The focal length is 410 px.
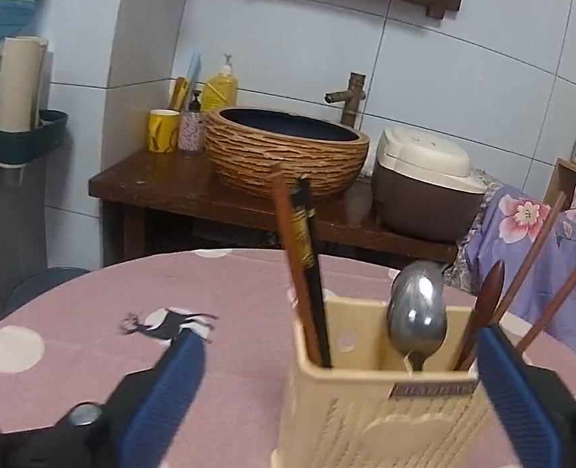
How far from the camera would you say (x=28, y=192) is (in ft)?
2.671

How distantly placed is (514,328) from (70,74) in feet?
3.263

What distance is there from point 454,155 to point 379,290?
33.0 centimetres

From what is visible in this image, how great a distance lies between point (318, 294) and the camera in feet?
0.750

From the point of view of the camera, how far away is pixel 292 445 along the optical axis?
0.749 feet

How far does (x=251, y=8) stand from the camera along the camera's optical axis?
3.516 feet

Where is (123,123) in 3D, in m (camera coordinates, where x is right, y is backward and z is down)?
(-0.405, -0.922, -0.261)

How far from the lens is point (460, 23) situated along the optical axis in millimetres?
1041

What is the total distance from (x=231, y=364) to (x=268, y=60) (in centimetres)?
96.6

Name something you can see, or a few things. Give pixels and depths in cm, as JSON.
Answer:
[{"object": "woven basin", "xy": [286, 159], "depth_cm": 80.2}, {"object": "dark chopstick", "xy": [311, 267], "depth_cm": 22.2}, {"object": "cream utensil holder", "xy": [380, 434], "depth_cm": 21.9}, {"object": "rice cooker", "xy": [427, 186], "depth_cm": 73.8}, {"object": "metal spoon", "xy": [417, 314], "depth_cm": 23.7}, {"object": "wooden spoon", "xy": [484, 307], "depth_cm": 25.7}]

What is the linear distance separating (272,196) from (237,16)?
0.611 m

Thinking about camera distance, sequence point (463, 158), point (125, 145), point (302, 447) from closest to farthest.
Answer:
point (302, 447)
point (463, 158)
point (125, 145)

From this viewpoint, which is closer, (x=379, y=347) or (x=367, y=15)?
(x=379, y=347)

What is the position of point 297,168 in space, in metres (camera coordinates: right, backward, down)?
(0.018, -0.812, -0.129)

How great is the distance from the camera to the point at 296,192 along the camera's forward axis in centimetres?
21.1

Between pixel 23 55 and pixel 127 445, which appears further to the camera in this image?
pixel 23 55

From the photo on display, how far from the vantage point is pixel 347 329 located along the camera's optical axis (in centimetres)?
26.6

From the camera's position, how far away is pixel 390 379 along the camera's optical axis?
0.197m
